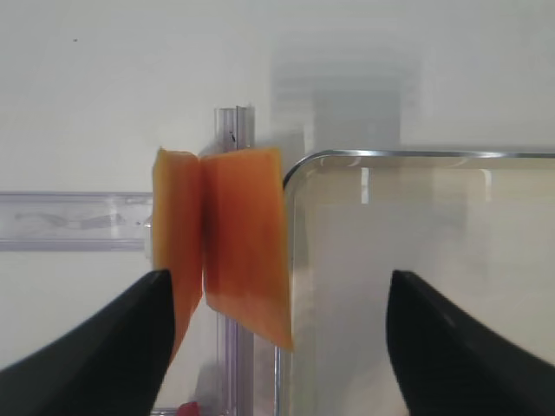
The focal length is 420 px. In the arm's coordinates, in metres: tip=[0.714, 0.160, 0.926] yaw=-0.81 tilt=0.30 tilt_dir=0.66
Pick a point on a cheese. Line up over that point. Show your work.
Cheese: pixel (226, 234)
Spot straight below the gripper: (276, 250)
Gap right in the image ≈ -0.023 m
Gap up in the image ≈ 0.001 m
Image right, in the arm's axes = (cos(yaw), sin(yaw)) = (cos(-0.81), sin(-0.81)) = (0.689, -0.724)
Image up, in the arm's axes = (-sin(yaw), cos(yaw)) = (0.724, 0.689)
Move = gap right × image right + gap up × image up = -0.023 × (0.689, -0.724) + 0.001 × (0.724, 0.689) = (-0.015, 0.017) m
New position = tip + move = (0.714, 0.160) + (-0.015, 0.017) = (0.699, 0.177) m
Distance to move = √((-0.015)² + 0.017²) = 0.023 m
Lined up already (within 0.02 m)? 0.023 ≥ 0.02, so no
